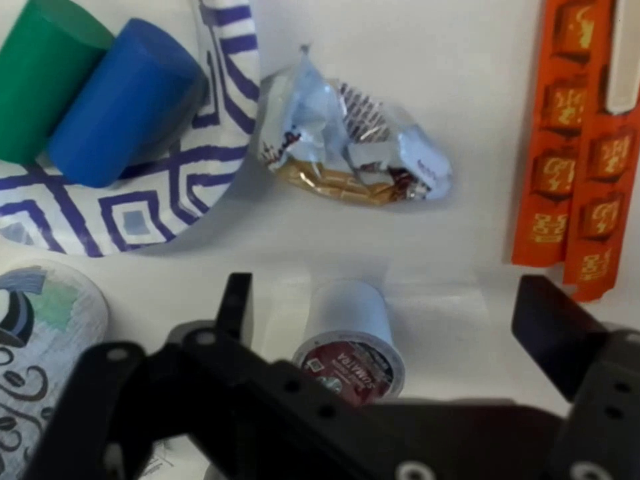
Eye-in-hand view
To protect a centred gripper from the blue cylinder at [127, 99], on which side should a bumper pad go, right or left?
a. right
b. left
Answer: b. left
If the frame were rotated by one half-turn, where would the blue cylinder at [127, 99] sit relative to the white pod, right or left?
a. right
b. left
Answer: a. right
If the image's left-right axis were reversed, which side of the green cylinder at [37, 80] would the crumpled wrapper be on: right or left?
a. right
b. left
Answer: b. left
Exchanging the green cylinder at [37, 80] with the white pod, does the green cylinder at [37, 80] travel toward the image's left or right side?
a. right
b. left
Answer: a. right
